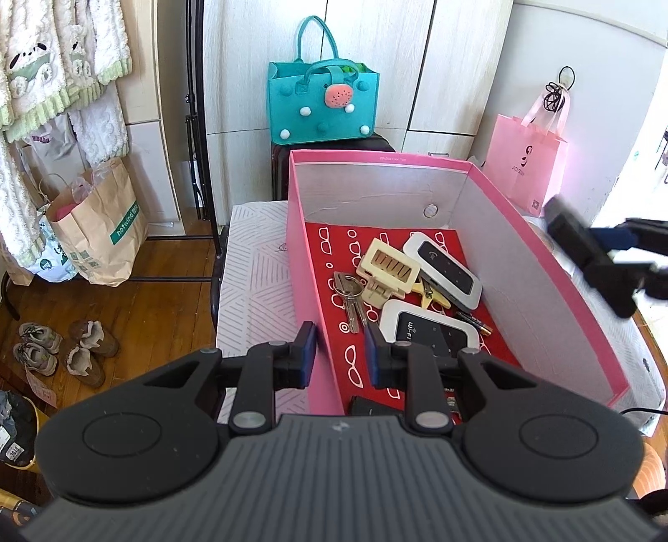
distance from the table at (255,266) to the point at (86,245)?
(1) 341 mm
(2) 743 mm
2
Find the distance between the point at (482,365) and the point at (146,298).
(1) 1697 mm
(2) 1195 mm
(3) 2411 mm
2
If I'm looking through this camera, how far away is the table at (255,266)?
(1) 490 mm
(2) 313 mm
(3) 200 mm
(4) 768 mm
2
